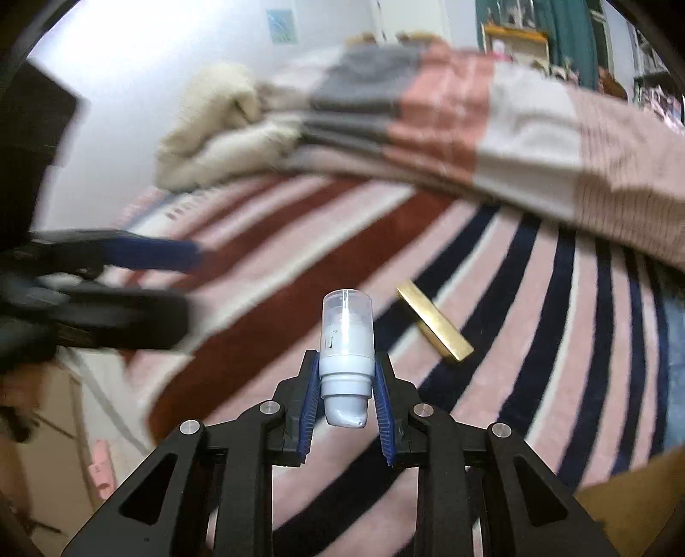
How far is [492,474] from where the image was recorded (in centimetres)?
5.1

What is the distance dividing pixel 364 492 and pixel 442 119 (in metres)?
0.47

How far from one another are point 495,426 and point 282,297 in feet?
0.75

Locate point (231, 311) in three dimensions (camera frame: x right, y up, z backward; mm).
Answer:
(-114, -20, -256)

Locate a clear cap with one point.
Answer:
(347, 339)

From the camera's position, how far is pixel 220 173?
1.676 ft

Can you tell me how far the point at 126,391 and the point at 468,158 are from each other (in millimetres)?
556

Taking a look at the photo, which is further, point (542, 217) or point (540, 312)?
point (542, 217)

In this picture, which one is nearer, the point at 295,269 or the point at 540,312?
the point at 540,312

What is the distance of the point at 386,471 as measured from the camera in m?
0.14

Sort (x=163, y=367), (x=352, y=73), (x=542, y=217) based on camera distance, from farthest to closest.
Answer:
(x=352, y=73), (x=542, y=217), (x=163, y=367)

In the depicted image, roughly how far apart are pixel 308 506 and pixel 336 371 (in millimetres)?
114

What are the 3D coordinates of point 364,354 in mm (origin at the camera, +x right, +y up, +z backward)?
(9, -25, -106)

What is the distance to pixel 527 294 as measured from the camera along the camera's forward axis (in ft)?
0.74

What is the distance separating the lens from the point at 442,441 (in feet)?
0.20

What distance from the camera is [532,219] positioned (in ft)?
1.03

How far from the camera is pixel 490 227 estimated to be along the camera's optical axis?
0.31 m

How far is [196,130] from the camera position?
466mm
